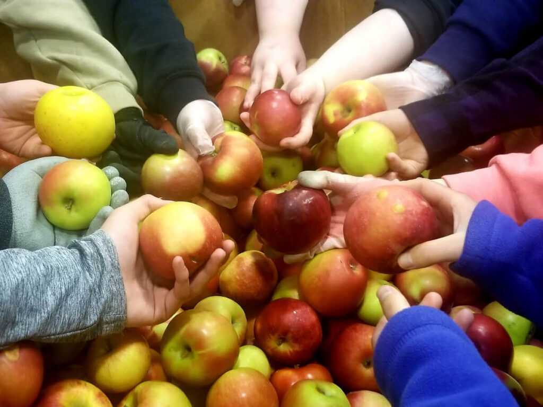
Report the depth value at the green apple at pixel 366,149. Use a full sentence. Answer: The green apple at pixel 366,149 appears at a camera distance of 70.4 centimeters.
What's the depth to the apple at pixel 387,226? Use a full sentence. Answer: Seen from the camera, the apple at pixel 387,226 lies at a depth of 58.1 centimeters.
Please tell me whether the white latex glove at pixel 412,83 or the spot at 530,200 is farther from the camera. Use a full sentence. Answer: From the camera's viewpoint, the farther of the white latex glove at pixel 412,83 and the spot at 530,200 is the white latex glove at pixel 412,83.
